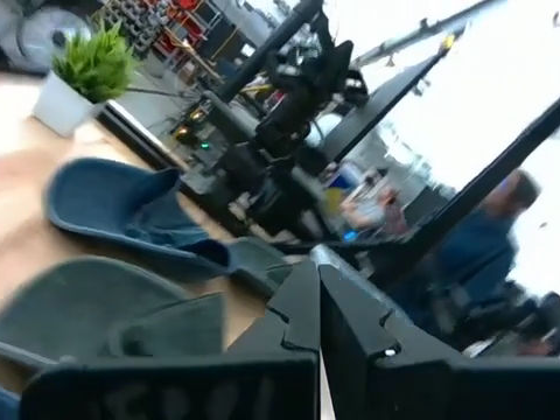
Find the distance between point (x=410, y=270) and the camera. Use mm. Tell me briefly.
Estimated at 782 millimetres.

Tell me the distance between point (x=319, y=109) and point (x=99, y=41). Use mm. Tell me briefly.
Best guess: 363 millimetres.

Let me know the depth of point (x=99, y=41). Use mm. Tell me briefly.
About 532 millimetres from the camera.

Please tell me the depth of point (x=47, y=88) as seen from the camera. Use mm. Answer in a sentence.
It's 520 millimetres away.

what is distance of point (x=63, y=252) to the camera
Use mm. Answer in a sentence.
I'd say 371 millimetres.

